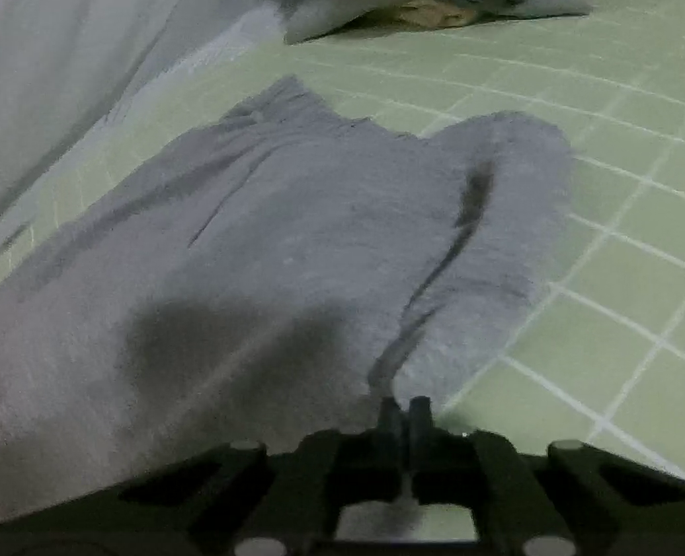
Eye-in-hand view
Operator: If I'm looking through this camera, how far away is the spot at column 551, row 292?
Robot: 0.172 meters
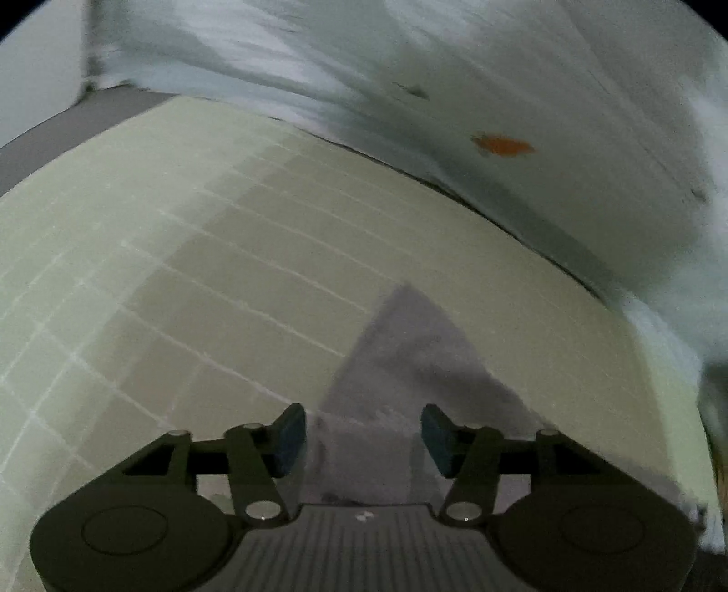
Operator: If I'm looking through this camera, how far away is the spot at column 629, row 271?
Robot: 0.425 meters
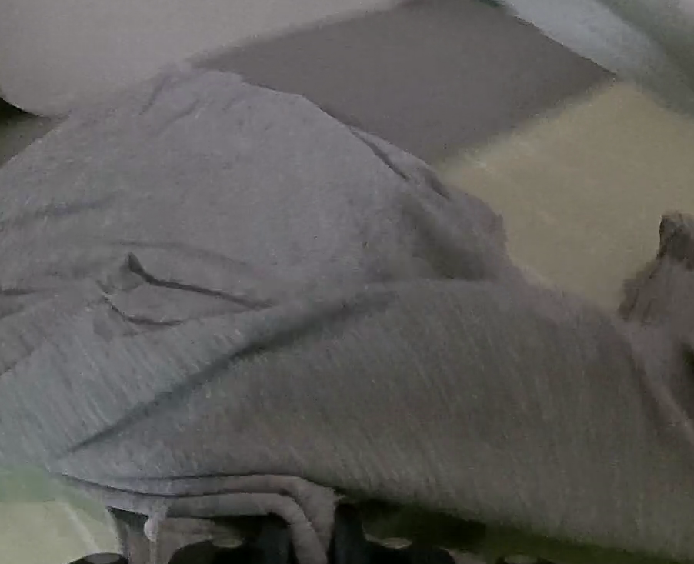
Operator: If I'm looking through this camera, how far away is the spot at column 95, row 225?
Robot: 0.229 meters
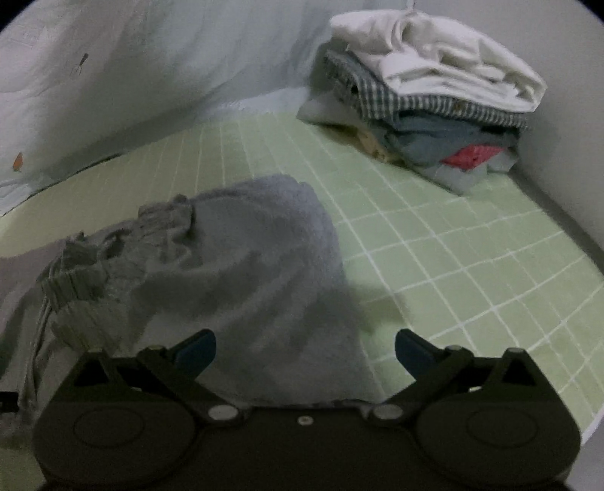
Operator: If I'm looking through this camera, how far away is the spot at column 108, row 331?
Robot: 0.162 meters
